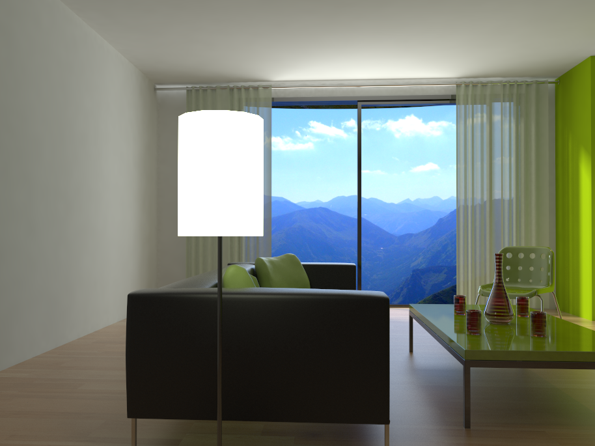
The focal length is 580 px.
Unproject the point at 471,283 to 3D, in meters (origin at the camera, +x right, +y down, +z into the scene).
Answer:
(1.97, 0.69, 6.58)

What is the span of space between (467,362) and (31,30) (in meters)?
3.51

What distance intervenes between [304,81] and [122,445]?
5.19 metres

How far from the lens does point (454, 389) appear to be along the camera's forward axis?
3.19 metres

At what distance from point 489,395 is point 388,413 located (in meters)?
1.16

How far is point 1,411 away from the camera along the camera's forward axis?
8.95 ft

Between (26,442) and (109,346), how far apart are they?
2.03m

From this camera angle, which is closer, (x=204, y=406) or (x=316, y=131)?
(x=204, y=406)

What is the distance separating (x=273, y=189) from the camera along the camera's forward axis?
42.3ft

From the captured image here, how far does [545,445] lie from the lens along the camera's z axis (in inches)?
92.9

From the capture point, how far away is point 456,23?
16.1ft

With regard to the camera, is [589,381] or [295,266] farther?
[295,266]

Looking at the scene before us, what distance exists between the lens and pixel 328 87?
6.72 meters

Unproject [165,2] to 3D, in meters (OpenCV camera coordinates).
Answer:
(-1.02, -1.69, 4.44)

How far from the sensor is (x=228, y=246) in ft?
22.0

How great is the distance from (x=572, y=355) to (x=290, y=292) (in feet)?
4.27

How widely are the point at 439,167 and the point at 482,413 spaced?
1042cm

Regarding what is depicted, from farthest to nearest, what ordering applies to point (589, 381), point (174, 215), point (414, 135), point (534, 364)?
point (414, 135) → point (174, 215) → point (589, 381) → point (534, 364)

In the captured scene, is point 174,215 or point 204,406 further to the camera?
point 174,215

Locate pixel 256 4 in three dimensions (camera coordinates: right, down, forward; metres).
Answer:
(-0.32, -1.69, 4.48)

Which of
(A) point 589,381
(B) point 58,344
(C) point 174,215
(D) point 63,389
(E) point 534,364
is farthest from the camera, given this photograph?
(C) point 174,215

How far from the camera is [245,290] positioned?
7.44 feet

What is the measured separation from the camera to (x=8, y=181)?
11.9 ft
